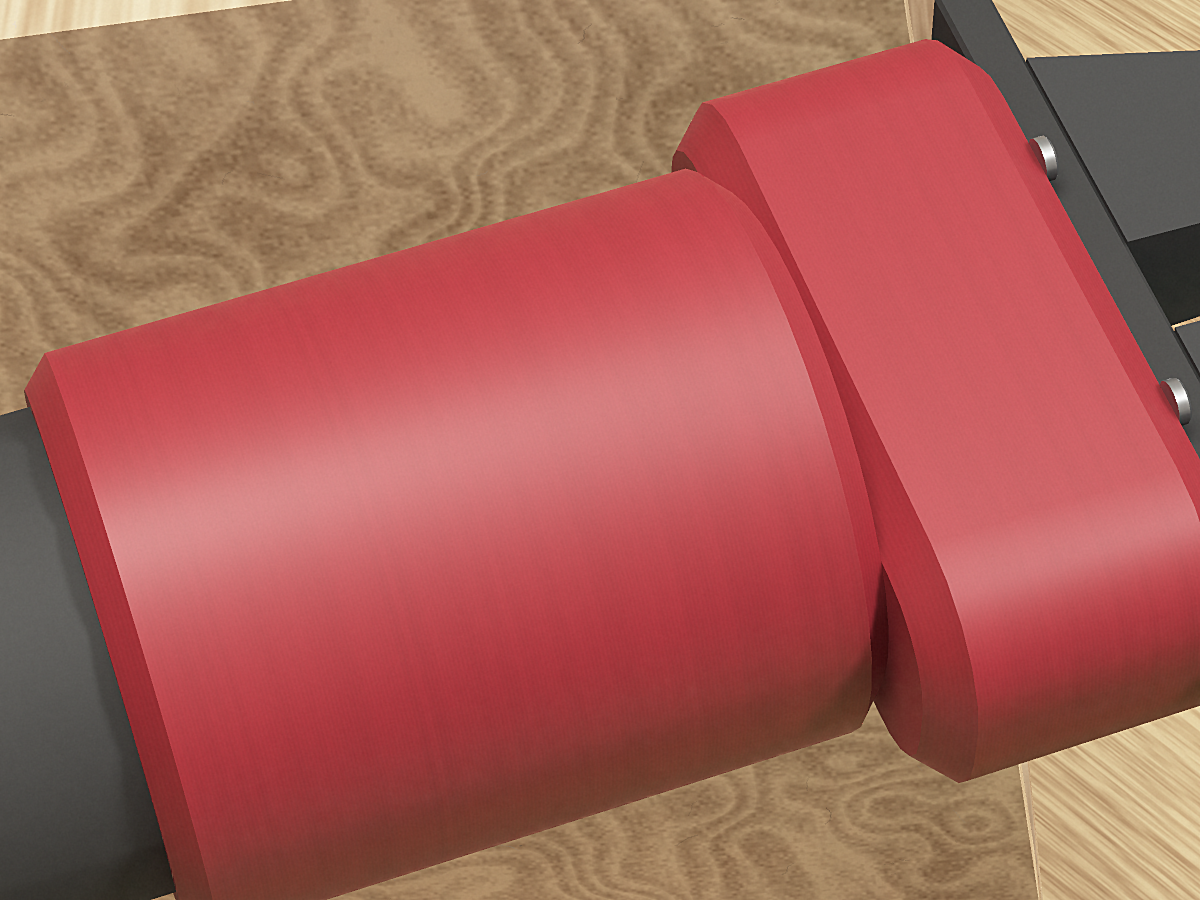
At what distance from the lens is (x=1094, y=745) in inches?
26.26

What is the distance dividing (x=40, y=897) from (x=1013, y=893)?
27.4 cm

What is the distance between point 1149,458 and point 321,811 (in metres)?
0.089

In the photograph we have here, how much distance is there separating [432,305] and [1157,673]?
81 millimetres

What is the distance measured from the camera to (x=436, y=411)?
1.131ft

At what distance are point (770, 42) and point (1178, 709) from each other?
11.8 centimetres

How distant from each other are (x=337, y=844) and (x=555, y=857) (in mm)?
236

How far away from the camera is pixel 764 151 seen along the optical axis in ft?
1.245

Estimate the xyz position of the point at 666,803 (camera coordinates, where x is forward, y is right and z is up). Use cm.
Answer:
(57.3, 1.1, -5.7)

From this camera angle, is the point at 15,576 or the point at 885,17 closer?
the point at 15,576

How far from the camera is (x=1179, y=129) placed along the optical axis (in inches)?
15.38

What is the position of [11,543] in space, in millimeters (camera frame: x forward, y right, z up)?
(343, -56, -9)

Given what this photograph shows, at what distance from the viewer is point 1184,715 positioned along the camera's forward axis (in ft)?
2.191

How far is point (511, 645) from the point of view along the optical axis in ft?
1.128

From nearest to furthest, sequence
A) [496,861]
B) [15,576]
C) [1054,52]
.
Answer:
[15,576] → [496,861] → [1054,52]

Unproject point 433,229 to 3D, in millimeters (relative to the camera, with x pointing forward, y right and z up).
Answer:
(473, -22, 29)

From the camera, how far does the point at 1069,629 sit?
35.1 centimetres

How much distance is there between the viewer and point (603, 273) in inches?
13.95

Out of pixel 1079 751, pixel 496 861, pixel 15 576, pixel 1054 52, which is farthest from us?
pixel 1054 52

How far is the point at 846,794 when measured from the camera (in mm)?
571

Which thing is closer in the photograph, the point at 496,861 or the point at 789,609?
the point at 789,609

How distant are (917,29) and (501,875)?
10.50 inches
